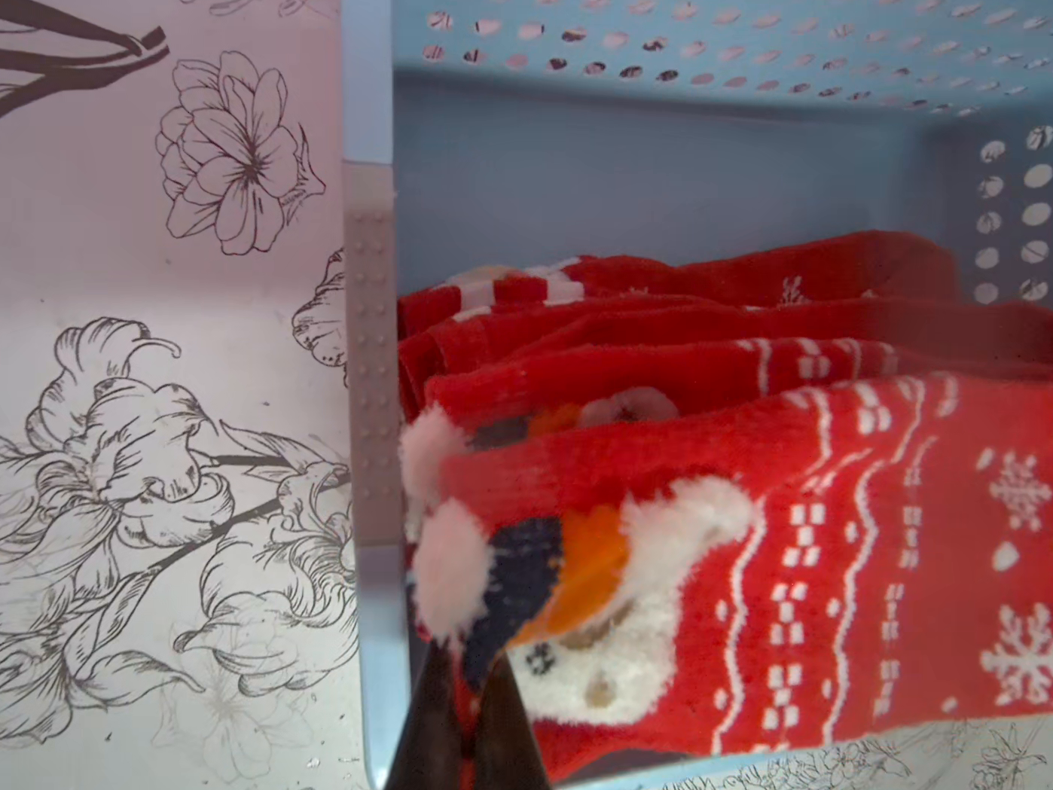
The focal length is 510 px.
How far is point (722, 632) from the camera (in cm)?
10.2
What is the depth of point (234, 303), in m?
0.183
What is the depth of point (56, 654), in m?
0.174
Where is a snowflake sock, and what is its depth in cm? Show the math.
Location: (842, 562)
Endpoints: (803, 388), (845, 738)
Apparent span = √((845 - 803)² + (738 - 388)²) = 353 px
Physical span ≈ 7.6 cm
Distance from the camera = focal length × physical span / apparent span = 510 × 7.6 / 353 = 11.0 cm
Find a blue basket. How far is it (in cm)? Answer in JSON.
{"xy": [691, 97], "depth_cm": 20.3}
